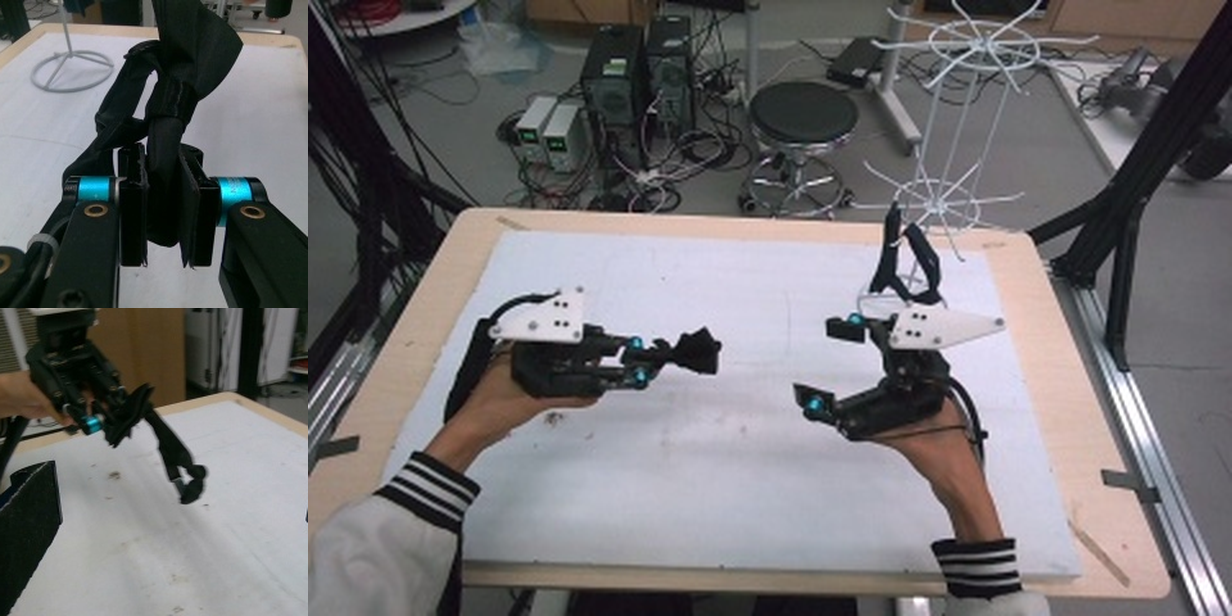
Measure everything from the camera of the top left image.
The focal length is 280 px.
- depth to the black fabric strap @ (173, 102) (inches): 3.5
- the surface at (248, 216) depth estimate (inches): 2.6
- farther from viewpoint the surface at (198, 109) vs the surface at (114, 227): surface at (198, 109)
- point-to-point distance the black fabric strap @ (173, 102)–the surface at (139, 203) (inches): 1.3
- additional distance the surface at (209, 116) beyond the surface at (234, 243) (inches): 11.9
